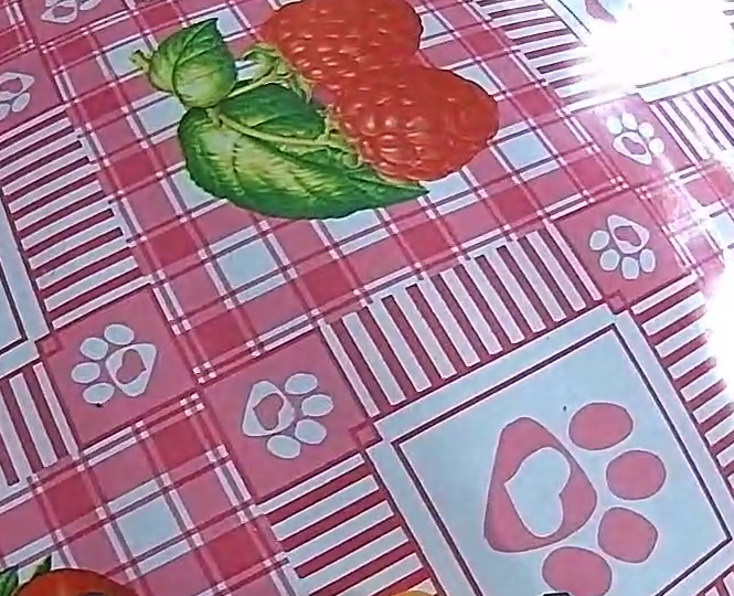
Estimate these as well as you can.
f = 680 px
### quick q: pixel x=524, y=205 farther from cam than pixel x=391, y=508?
Yep.

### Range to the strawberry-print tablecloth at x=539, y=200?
6.8 inches.

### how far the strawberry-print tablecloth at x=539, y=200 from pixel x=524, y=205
0.2 inches.

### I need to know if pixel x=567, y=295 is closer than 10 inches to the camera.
Yep.

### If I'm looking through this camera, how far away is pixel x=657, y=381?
6.2 inches.

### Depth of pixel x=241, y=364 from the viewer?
5.8 inches.

